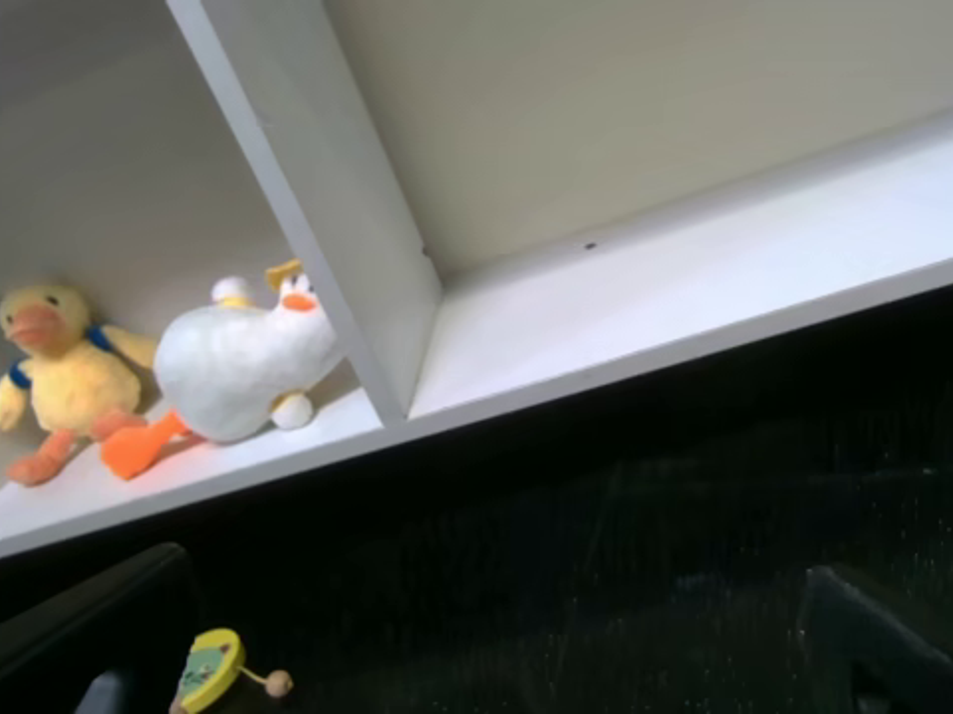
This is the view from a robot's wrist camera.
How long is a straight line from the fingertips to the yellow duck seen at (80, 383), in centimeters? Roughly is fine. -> 43 centimeters
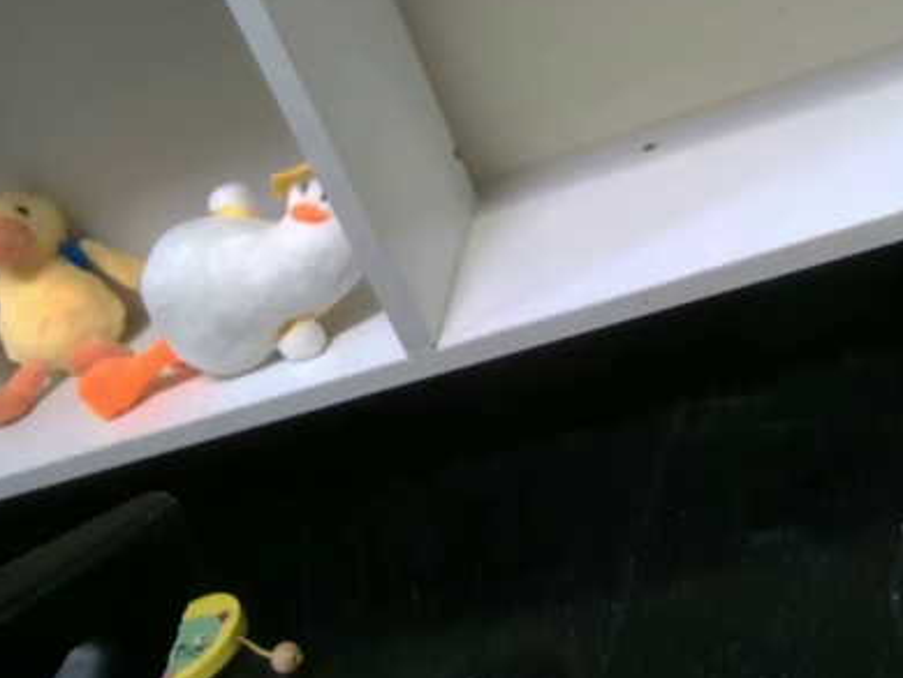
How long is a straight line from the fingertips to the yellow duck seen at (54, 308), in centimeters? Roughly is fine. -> 43 centimeters
